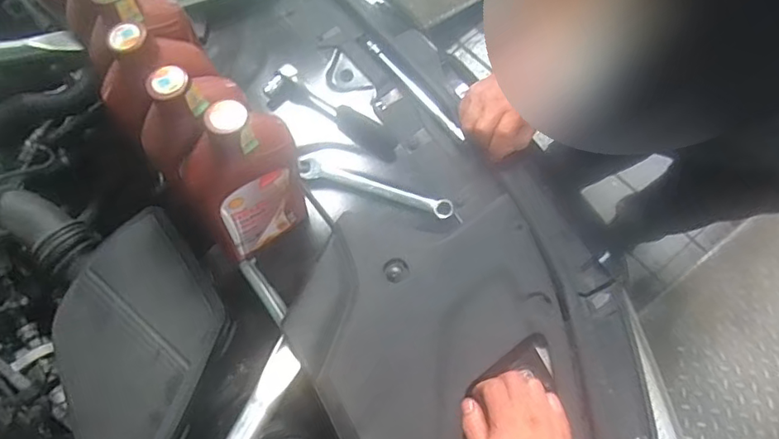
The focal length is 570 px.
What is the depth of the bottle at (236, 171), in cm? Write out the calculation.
Edge pixels: (204, 112), (285, 233)
Real size across the view: about 15.4 cm
Size in pixels = sqrt((285 - 204)^2 + (233 - 112)^2) = 146 px
Distance from the camera = focal length * real size / size in pixels = 570 * 15.4 / 146 = 60.1 cm
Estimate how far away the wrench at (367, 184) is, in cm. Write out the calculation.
Edge pixels: (298, 166), (455, 214)
Real size across the view: about 20.8 cm
Size in pixels = sqrt((455 - 298)^2 + (214 - 166)^2) = 164 px
Distance from the camera = focal length * real size / size in pixels = 570 * 20.8 / 164 = 72.3 cm
